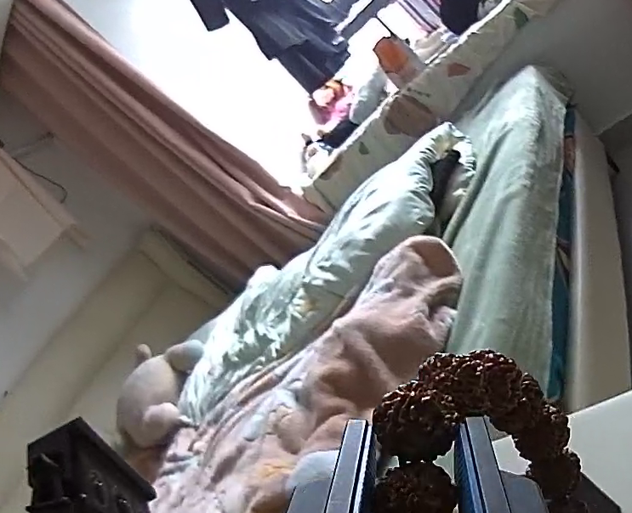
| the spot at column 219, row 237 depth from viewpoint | 2.43 meters. |
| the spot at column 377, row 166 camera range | 1.98 meters. |
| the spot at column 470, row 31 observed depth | 1.58 meters. |
